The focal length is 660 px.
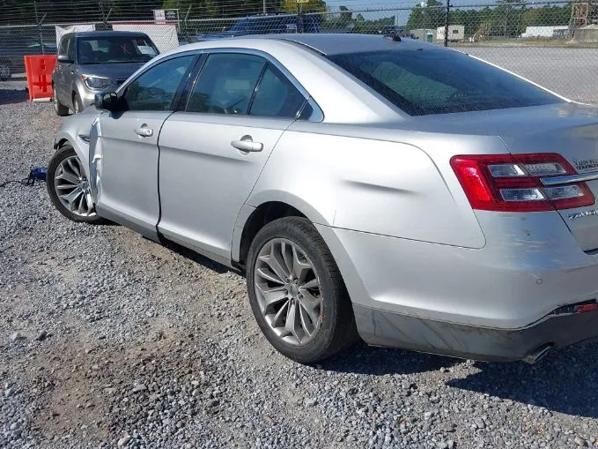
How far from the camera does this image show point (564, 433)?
9.44ft

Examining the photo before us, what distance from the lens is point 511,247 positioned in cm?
253

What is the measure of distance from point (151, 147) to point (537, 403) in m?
2.71

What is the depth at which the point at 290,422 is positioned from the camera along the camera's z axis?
9.80 ft

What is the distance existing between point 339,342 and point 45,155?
695 cm

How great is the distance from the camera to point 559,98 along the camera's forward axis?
3.75 metres

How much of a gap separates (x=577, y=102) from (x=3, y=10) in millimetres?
51773

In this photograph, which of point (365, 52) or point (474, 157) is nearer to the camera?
point (474, 157)

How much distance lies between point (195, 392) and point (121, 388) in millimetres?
361

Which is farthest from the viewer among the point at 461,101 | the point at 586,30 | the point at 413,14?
the point at 586,30

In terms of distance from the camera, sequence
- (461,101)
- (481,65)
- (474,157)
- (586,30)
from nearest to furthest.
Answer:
(474,157) → (461,101) → (481,65) → (586,30)

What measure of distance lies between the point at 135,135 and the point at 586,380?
307cm

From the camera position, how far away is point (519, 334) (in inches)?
103

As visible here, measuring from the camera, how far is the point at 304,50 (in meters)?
3.62

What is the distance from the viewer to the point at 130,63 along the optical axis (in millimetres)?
11695

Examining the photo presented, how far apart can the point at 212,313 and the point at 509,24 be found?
10820 mm

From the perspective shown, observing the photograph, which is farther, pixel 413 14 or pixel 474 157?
pixel 413 14

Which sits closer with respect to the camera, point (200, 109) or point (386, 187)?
point (386, 187)

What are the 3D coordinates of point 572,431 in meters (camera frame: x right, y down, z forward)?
(1.18, 0.89, 2.89)

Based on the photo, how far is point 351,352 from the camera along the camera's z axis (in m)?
3.56

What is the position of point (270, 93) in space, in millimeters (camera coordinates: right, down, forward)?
(-154, -713, 3609)

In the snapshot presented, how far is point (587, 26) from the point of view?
20019mm

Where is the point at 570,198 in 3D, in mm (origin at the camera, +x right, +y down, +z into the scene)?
(1058, -100, 2605)
